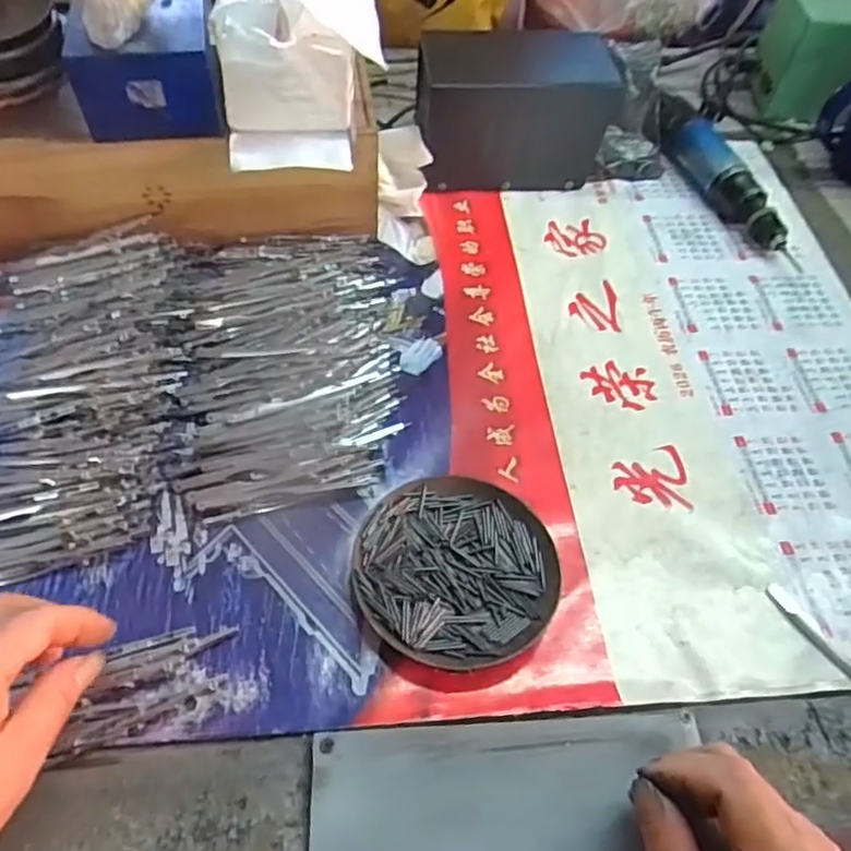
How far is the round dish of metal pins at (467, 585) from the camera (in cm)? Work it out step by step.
Edges: (350, 573), (560, 573)
True size across the view ≈ 12.2 cm
Size in pixels = 560 - 350 = 210 px
Focal length ≈ 680 px
Distance = focal length · true size / size in pixels = 680 · 12.2 / 210 = 39.5 cm
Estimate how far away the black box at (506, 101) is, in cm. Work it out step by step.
Edges: (415, 110), (618, 110)
True size across the view ≈ 17.9 cm
Size in pixels = 618 - 415 = 203 px
Distance = focal length · true size / size in pixels = 680 · 17.9 / 203 = 60.0 cm
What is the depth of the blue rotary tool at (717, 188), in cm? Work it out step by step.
Edges: (658, 104), (796, 266)
True size across the view ≈ 19.4 cm
Size in pixels = √((796 - 658)² + (266 - 104)²) = 213 px
Distance = focal length · true size / size in pixels = 680 · 19.4 / 213 = 61.9 cm
